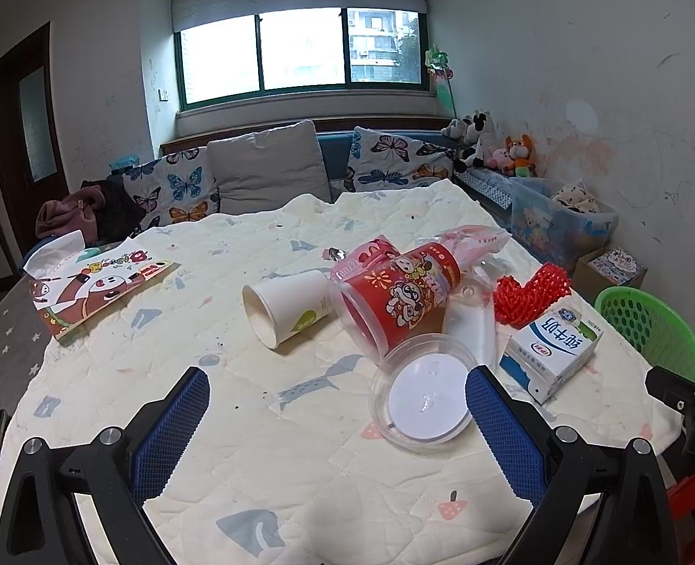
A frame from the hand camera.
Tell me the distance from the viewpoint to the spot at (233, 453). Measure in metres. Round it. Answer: Maybe 0.22 m.
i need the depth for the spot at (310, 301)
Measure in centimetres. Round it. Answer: The spot at (310, 301) sits about 32 cm away.
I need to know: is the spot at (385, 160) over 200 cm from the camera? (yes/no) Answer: No.
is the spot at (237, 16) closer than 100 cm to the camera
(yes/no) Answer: No.
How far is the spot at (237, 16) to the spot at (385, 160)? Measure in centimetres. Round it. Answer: ~172 cm
